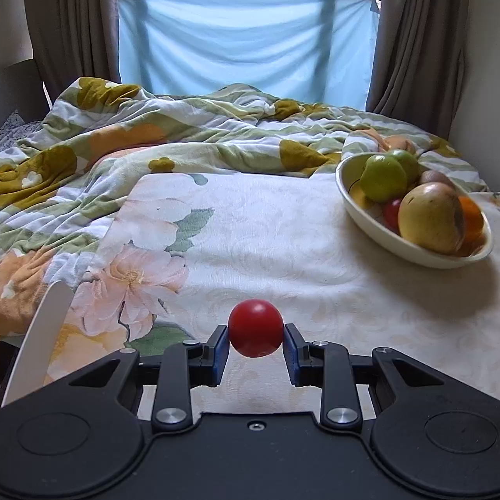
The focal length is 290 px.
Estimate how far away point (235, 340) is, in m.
0.137
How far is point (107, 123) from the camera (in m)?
0.732
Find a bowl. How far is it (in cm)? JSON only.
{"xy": [382, 237], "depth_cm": 23.3}
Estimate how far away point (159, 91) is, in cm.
124.0
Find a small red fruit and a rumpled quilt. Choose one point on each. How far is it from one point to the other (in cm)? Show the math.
Small red fruit: at (255, 327), depth ≈ 13.4 cm
Rumpled quilt: at (101, 161), depth ≈ 66.5 cm
Difference in the image plane ≈ 52.0 cm
Depth difference = 66.5 - 13.4 = 53.1 cm
Distance = √(difference in the image plane² + depth difference²) = √(52.0² + 53.1²) = 74.3 cm
